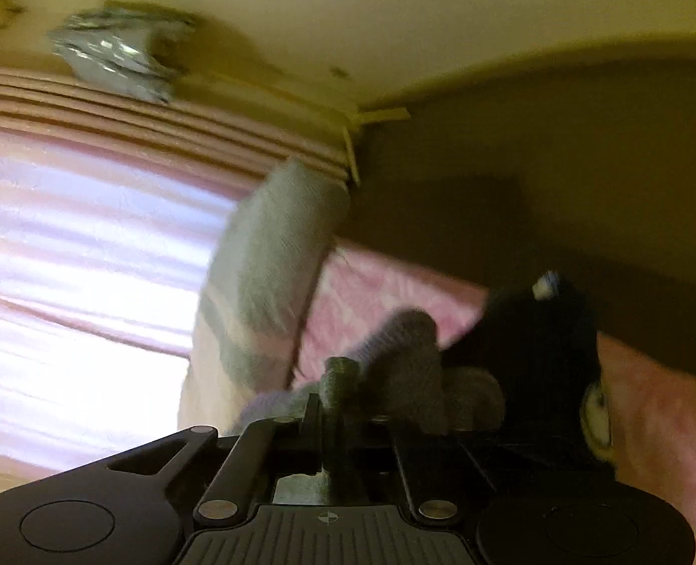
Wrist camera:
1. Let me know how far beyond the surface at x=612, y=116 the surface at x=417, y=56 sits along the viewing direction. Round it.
~0.6m.
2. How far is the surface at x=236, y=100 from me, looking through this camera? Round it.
~1.7m.
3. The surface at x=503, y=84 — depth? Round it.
~1.1m.
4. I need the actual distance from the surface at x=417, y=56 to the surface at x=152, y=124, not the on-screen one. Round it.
~1.2m.
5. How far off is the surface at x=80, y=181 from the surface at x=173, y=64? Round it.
~0.7m.
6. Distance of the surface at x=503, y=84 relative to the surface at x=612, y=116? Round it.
~0.5m.
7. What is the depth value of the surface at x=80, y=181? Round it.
~1.4m.
